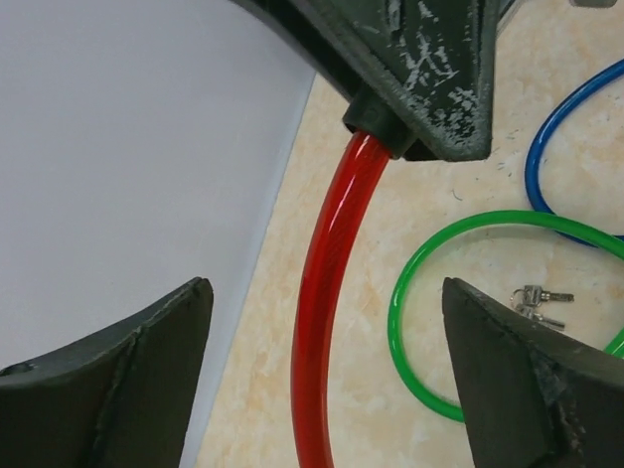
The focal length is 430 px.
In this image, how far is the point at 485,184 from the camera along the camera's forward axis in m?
0.437

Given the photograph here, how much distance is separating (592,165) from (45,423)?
0.423m

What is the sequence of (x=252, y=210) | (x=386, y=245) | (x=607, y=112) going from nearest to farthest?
(x=607, y=112) → (x=386, y=245) → (x=252, y=210)

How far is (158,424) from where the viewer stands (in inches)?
4.10

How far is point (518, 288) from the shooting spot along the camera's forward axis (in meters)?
0.368

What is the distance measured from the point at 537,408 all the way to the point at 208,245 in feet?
2.073

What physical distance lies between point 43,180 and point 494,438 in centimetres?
58.7

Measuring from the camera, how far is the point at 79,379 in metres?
0.072

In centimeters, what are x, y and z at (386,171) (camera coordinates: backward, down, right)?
(-55.3, -8.1, 9.6)

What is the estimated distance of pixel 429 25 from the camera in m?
0.096

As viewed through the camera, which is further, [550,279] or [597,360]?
[550,279]

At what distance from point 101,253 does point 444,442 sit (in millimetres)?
473

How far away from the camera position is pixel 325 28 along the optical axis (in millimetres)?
96

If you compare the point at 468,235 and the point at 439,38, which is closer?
the point at 439,38

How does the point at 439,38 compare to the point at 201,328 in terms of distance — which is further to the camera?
the point at 201,328

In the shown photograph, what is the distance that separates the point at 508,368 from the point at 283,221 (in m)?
0.598

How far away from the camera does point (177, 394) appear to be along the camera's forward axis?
116 mm

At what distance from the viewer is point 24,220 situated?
0.523 metres

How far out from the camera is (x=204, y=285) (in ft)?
0.460

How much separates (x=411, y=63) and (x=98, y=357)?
0.297 feet

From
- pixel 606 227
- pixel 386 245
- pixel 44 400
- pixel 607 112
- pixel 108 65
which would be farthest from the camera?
pixel 108 65

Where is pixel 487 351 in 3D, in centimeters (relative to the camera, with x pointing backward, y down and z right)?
(-10.4, 2.9, 4.3)

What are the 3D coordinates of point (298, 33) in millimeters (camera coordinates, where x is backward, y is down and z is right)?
(-123, -57, -4)
